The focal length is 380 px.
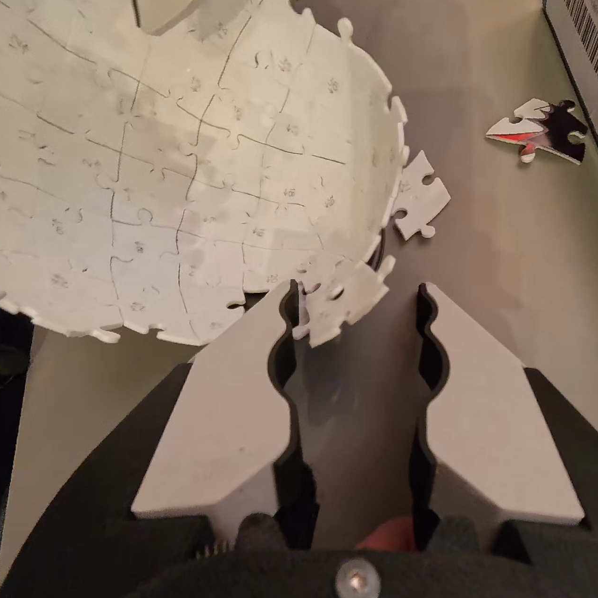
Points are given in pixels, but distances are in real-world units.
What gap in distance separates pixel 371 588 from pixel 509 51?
0.716 ft

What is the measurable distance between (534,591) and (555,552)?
1.0cm

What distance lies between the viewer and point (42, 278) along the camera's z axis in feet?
0.38

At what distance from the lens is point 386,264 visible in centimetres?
10.8

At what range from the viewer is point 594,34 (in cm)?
13.2

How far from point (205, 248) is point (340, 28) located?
0.307 ft

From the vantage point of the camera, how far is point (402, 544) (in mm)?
119

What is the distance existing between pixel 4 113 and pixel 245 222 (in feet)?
0.26

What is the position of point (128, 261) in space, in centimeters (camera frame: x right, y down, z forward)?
(-5.7, -1.2, 14.4)

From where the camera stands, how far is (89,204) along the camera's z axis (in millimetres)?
139

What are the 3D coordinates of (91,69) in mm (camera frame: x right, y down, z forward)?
(-62, -71, 135)

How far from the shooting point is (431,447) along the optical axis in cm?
6.8

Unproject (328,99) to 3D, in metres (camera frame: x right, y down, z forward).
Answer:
(0.013, -0.074, 0.146)

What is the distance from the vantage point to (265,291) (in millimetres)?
163

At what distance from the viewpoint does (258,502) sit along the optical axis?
0.223 ft

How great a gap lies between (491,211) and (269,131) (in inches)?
3.80

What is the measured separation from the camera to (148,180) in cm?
15.6
